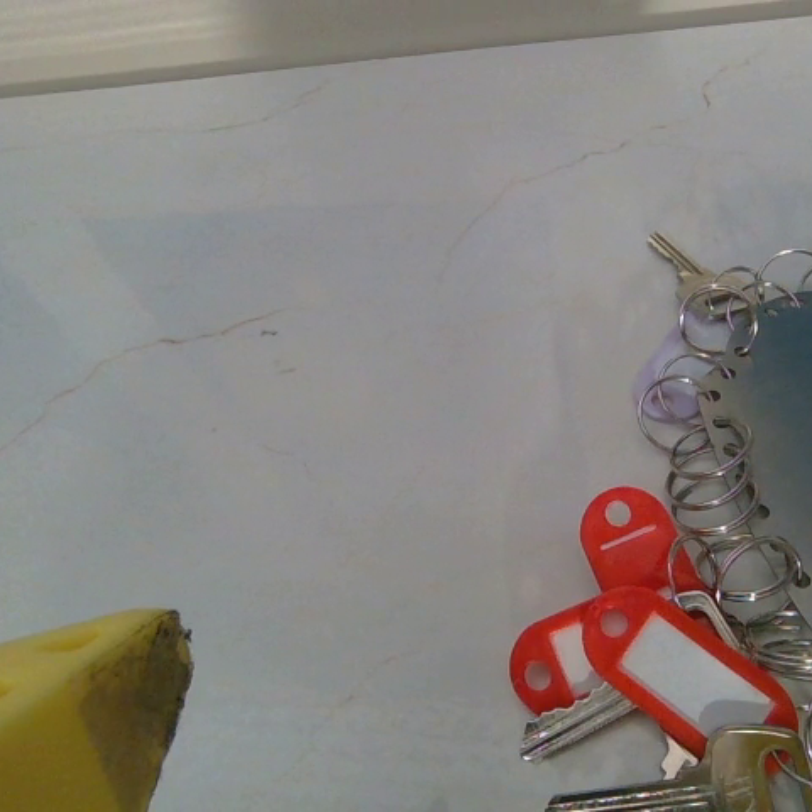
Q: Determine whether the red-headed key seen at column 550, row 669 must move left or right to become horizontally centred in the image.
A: Left
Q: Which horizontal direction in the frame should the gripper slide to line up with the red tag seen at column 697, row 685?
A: Right
